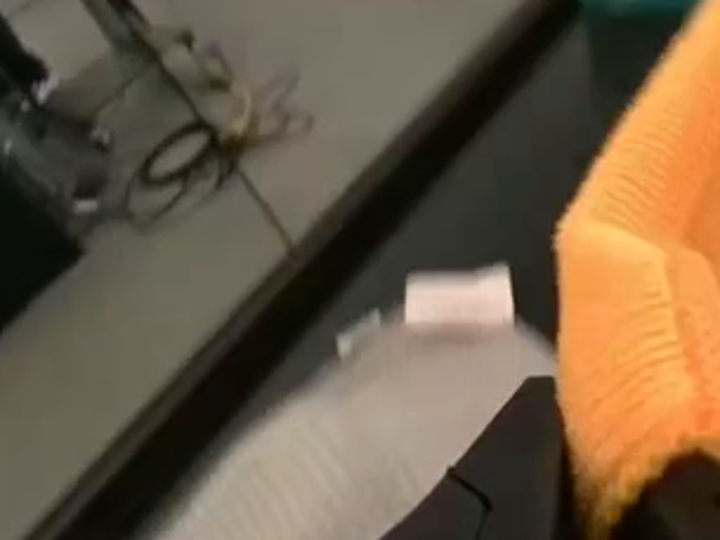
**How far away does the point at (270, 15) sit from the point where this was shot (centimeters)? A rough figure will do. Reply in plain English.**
Measured from the camera, the point at (270, 15) is 313 centimeters away.

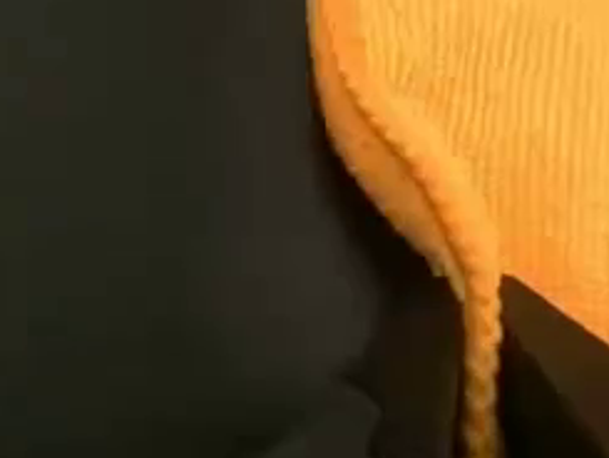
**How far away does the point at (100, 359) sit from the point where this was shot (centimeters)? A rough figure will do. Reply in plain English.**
Measured from the camera, the point at (100, 359) is 12 centimeters away.

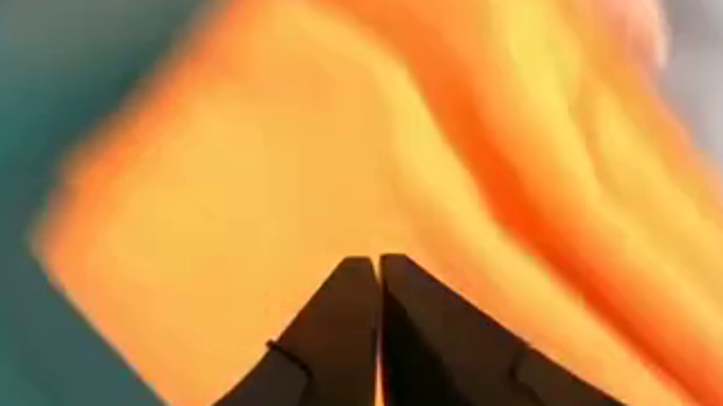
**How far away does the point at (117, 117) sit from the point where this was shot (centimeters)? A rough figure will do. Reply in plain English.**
Measured from the camera, the point at (117, 117) is 15 centimeters away.

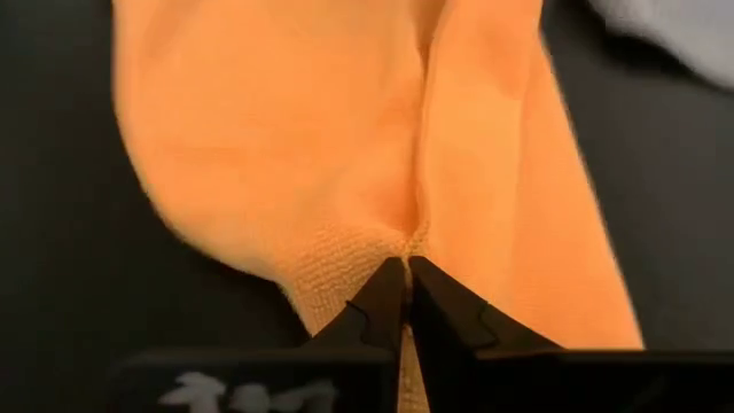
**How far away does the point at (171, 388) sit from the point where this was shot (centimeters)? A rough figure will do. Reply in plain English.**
Measured from the camera, the point at (171, 388) is 4 centimeters away.

